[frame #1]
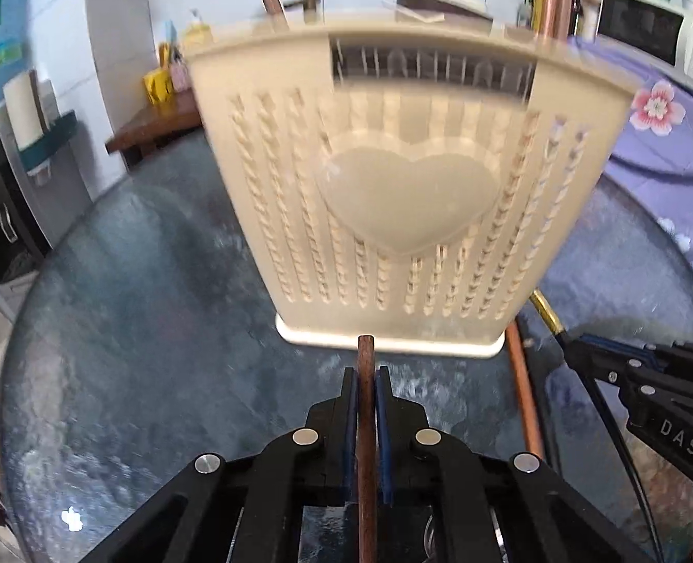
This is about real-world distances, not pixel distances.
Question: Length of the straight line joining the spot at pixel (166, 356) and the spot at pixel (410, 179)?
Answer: 7.0 in

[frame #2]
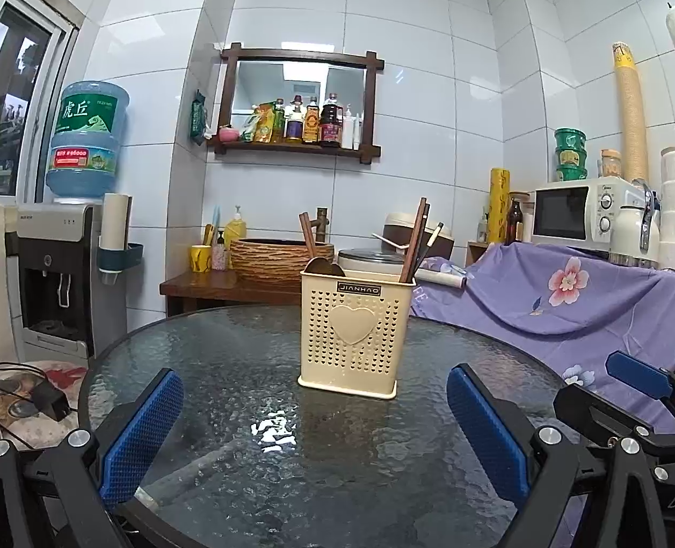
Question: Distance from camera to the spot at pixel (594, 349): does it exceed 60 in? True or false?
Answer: false

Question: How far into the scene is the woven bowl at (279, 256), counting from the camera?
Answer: 41.3 in

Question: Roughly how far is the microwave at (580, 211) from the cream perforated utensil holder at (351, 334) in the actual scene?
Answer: 40.2 in

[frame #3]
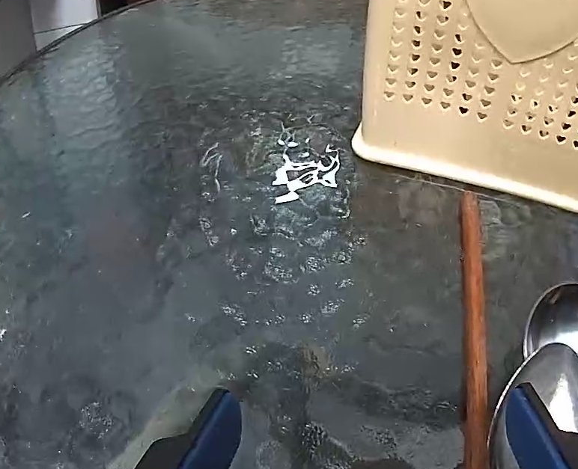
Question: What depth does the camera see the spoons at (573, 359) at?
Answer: 4.8 in

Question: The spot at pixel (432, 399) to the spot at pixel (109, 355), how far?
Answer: 4.6 in

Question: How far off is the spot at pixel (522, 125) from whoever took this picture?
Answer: 7.5 in

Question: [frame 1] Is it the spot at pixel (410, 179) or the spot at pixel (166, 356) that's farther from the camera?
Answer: the spot at pixel (166, 356)

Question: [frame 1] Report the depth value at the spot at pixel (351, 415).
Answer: 3.5 in

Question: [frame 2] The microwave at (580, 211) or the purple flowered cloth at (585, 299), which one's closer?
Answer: the purple flowered cloth

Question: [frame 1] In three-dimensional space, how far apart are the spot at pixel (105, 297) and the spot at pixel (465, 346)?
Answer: 11.0 in

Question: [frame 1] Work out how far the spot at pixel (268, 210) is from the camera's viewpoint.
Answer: 4.4 in

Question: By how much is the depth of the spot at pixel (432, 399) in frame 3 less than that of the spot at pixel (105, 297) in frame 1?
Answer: 2.9 in

